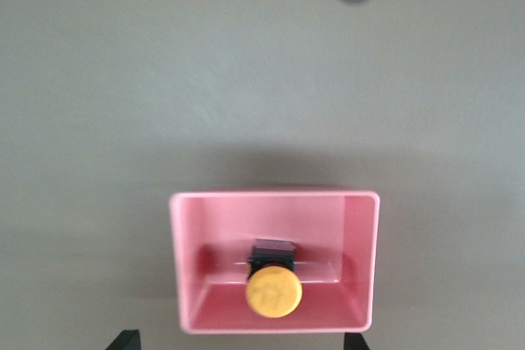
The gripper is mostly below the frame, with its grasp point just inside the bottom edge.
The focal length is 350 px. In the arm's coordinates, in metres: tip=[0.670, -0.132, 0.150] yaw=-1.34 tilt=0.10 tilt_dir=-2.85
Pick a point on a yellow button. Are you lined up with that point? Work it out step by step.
Yellow button: pixel (272, 291)
Where the gripper would land: (251, 275)
Offset right in the image: about 0.015 m
Offset up in the image: about -0.009 m
Image right, in the arm's axes = (cos(yaw), sin(yaw)) = (cos(-1.34), sin(-1.34)) = (0.229, -0.973)
Image up, in the arm's axes = (-sin(yaw), cos(yaw)) = (0.973, 0.229)
Move = offset right * image right + offset up * image up = 0.015 * (0.229, -0.973) + (-0.009) * (0.973, 0.229) = (-0.005, -0.017) m
New position = tip + move = (0.670, -0.132) + (-0.005, -0.017) = (0.665, -0.149) m
Length of the move = sqrt((-0.005)^2 + (-0.017)^2) = 0.018 m
Lined up (within 0.02 m)? 0.018 < 0.02, so yes
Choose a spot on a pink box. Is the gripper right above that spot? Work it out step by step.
Pink box: pixel (184, 269)
Where the gripper would land: (251, 275)
Offset right in the image: about -0.050 m
Offset up in the image: about 0.001 m
Image right, in the arm's axes = (cos(yaw), sin(yaw)) = (cos(-1.34), sin(-1.34)) = (0.229, -0.973)
Image up, in the arm's axes = (-sin(yaw), cos(yaw)) = (0.973, 0.229)
Move = offset right * image right + offset up * image up = -0.050 * (0.229, -0.973) + 0.001 * (0.973, 0.229) = (-0.010, 0.049) m
New position = tip + move = (0.670, -0.132) + (-0.010, 0.049) = (0.660, -0.083) m
Length of the move = sqrt((-0.010)^2 + 0.049^2) = 0.050 m
Lined up (within 0.02 m)? 0.050 >= 0.02, so no
